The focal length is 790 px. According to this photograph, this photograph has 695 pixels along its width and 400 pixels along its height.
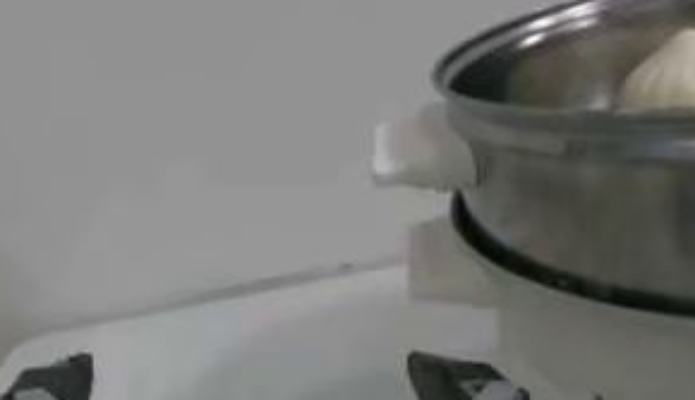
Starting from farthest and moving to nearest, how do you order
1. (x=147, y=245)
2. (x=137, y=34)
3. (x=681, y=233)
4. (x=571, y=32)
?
(x=147, y=245) > (x=137, y=34) > (x=571, y=32) > (x=681, y=233)

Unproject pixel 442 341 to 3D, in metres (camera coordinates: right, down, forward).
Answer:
(0.065, 0.101, 0.590)

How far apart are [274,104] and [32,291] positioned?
0.294 metres

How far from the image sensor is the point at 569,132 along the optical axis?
29.1cm

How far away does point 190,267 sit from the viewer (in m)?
0.723

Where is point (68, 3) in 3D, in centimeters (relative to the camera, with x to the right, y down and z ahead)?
(-23.9, -16.9, 64.2)

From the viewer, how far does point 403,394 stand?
0.538m

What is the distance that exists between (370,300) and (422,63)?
203mm

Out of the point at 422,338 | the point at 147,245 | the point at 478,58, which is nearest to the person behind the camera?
the point at 478,58

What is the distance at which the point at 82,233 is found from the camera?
2.315 ft

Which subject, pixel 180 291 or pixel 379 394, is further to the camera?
pixel 180 291

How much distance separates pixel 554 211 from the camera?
315mm

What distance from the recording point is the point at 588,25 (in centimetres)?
48.3

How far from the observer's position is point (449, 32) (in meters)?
0.673

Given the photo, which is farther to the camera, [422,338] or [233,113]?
[233,113]

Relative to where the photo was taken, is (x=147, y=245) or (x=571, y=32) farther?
(x=147, y=245)

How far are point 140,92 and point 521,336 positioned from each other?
42.2cm

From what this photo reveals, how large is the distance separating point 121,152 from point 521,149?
45.7 cm

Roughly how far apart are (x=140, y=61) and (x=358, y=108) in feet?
0.633

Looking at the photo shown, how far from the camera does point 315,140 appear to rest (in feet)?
2.274

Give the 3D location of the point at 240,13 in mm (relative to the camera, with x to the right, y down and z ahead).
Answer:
(-91, -157, 655)

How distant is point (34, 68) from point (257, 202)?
231 mm

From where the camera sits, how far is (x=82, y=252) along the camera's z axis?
711 mm
